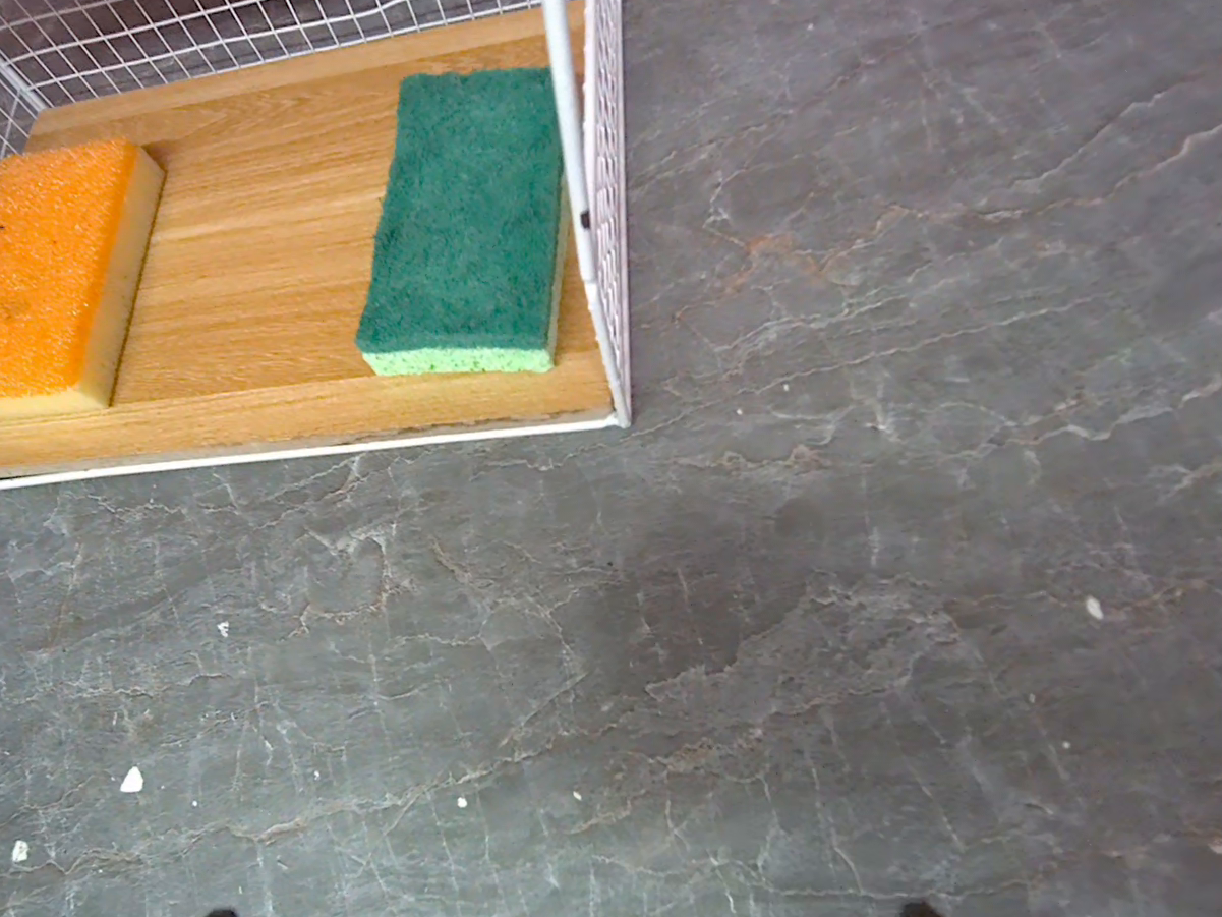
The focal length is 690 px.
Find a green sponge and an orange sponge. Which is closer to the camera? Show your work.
Green sponge: pixel (464, 292), depth ≈ 23.9 cm
Orange sponge: pixel (31, 347), depth ≈ 27.3 cm
Compare the depths: 23.9 < 27.3
Closer: green sponge
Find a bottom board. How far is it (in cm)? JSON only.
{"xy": [247, 373], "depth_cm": 27.5}
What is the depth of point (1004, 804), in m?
0.20
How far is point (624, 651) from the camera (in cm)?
23.0
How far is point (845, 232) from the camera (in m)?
0.26
